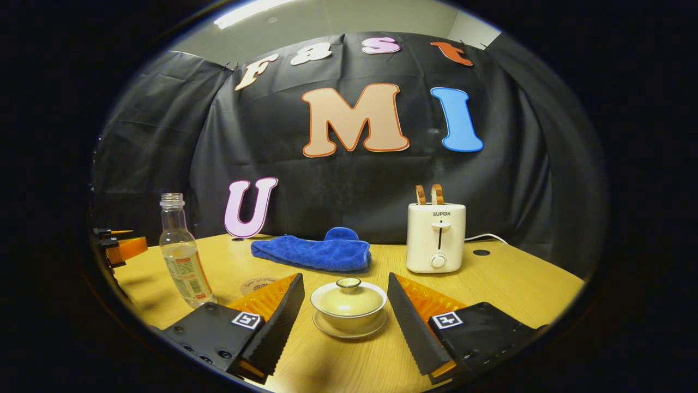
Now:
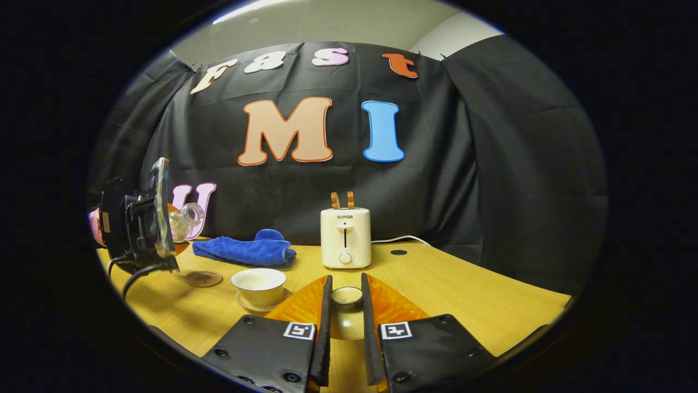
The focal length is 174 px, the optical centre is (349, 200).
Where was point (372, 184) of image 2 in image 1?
[453, 176]
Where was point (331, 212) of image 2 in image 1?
[421, 208]
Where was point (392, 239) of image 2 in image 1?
[472, 238]
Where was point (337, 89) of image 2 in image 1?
[400, 76]
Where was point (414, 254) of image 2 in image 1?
[496, 254]
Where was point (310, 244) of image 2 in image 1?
[383, 243]
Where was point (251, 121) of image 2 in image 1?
[313, 110]
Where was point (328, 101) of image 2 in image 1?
[395, 87]
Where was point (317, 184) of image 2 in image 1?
[393, 177]
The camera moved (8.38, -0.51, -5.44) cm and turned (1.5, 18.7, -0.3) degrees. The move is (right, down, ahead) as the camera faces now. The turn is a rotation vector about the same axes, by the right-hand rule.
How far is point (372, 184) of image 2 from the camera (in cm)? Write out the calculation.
Same point in image 1: (453, 176)
Lens distortion: too large to triangulate
Depth by eye: about 66.9 cm
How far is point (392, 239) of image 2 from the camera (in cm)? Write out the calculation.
Same point in image 1: (472, 238)
Lens distortion: too large to triangulate
Depth by eye: about 68.2 cm
